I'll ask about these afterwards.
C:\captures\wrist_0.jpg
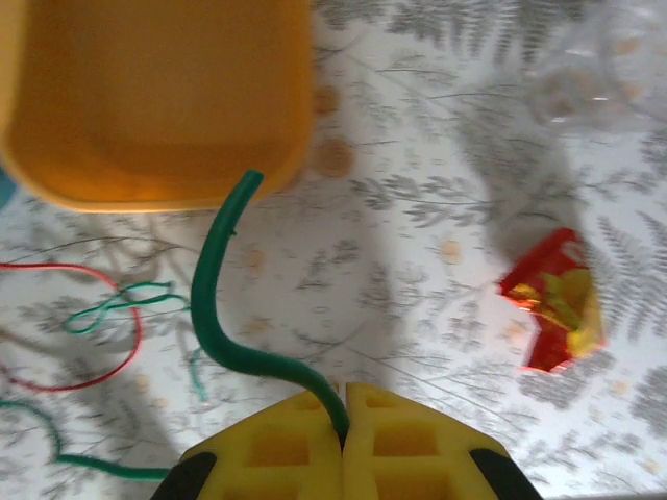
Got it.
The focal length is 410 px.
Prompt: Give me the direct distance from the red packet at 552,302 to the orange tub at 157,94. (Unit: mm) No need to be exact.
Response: Approx. 287 millimeters

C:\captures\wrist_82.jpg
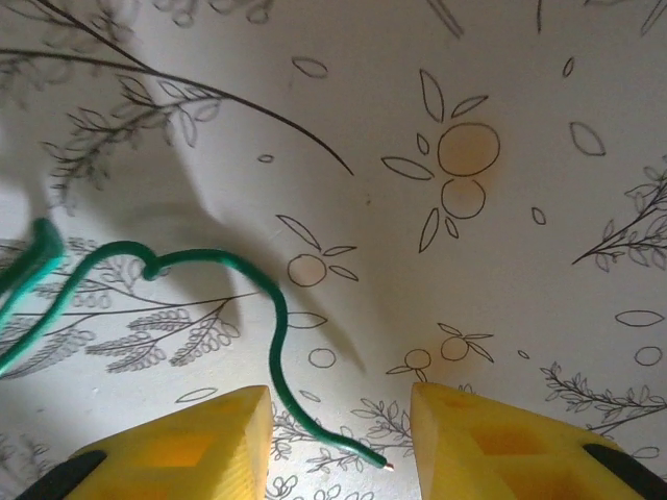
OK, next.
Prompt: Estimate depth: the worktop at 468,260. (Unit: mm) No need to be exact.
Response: Approx. 90 millimeters

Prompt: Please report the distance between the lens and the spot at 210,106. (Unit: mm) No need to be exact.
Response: Approx. 80 millimeters

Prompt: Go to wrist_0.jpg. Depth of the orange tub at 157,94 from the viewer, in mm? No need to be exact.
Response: Approx. 264 millimeters

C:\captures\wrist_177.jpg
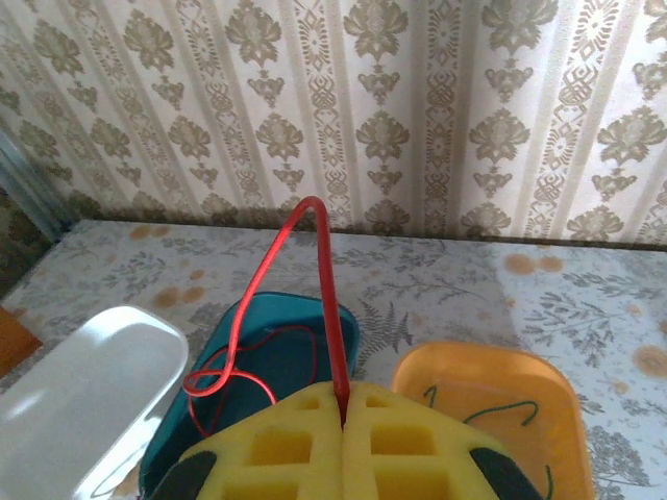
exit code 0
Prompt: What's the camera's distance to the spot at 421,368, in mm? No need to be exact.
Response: Approx. 422 millimeters

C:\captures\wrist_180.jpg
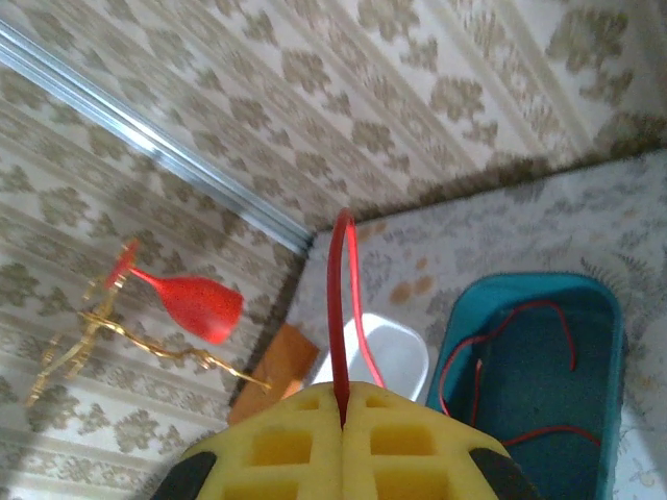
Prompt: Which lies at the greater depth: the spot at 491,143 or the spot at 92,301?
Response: The spot at 92,301

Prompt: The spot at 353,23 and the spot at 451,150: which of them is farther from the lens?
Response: The spot at 451,150

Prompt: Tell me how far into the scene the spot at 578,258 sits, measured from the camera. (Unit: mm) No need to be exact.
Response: Approx. 447 millimeters

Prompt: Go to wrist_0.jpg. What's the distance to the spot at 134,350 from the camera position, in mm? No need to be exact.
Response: Approx. 279 millimeters

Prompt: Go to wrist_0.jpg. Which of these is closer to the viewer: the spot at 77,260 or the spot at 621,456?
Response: The spot at 77,260

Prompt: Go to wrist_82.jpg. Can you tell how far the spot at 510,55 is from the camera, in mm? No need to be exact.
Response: Approx. 77 millimeters

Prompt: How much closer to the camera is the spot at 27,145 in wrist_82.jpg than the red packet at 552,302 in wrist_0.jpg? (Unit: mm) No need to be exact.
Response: 172 millimeters

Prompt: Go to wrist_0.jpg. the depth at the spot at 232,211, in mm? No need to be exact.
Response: Approx. 70 millimeters

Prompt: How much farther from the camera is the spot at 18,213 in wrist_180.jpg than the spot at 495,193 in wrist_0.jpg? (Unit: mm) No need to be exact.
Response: 316 millimeters

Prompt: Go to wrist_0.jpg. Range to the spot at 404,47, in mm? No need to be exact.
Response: Approx. 278 millimeters

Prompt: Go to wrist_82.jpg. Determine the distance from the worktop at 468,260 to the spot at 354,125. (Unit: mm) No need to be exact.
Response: Approx. 39 millimeters

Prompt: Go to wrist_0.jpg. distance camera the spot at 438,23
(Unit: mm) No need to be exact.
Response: Approx. 278 millimeters

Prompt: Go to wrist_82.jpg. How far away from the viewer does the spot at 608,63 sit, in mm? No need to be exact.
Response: Approx. 78 millimeters

